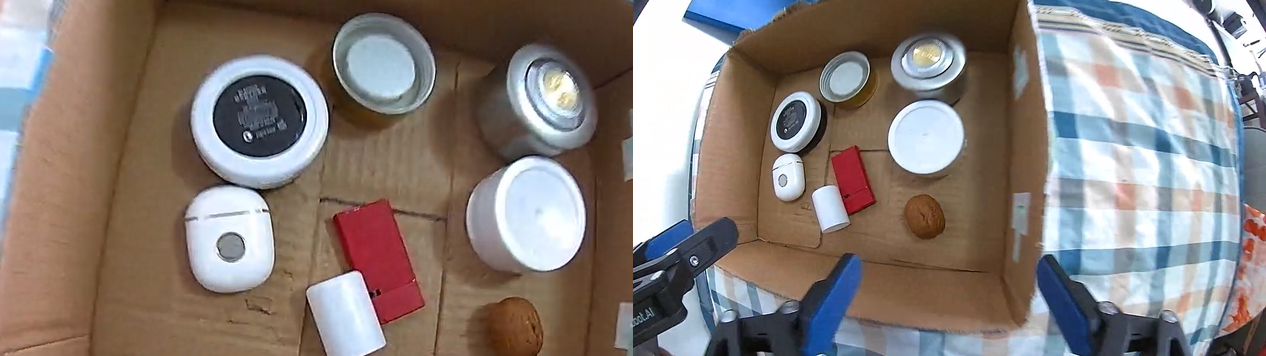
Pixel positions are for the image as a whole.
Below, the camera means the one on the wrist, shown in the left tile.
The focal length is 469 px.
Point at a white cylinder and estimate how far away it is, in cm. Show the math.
Pixel: (344, 326)
Edge pixels: (317, 328), (373, 308)
Apparent size = √((373 − 317)² + (328 − 308)²) = 59 px
Physical size ≈ 3.0 cm
Distance from the camera = focal length × physical size / apparent size = 469 × 3.0 / 59 = 23.8 cm
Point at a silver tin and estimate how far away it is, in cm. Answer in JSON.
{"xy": [536, 99], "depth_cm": 22.3}
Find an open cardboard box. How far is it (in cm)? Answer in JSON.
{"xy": [111, 138], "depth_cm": 22.9}
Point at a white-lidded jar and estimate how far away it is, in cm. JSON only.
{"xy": [526, 213], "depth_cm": 23.3}
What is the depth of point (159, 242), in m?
0.25
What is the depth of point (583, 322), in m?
0.27
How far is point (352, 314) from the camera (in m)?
0.23
